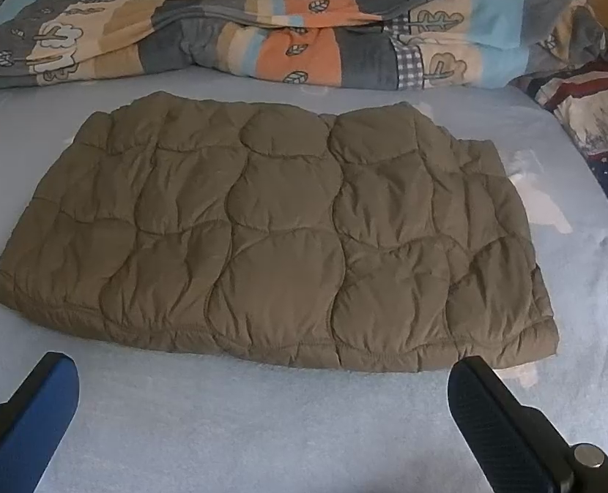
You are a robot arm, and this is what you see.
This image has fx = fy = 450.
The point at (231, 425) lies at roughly 0.36 m from the camera.
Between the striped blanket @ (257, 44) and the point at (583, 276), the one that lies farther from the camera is the striped blanket @ (257, 44).
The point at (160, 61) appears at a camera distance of 0.89 m.
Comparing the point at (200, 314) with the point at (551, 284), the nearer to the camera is the point at (200, 314).
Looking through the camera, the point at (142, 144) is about 0.45 m away.
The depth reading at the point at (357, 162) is 0.45 m.
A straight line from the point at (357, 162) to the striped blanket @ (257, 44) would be 0.56 m long.
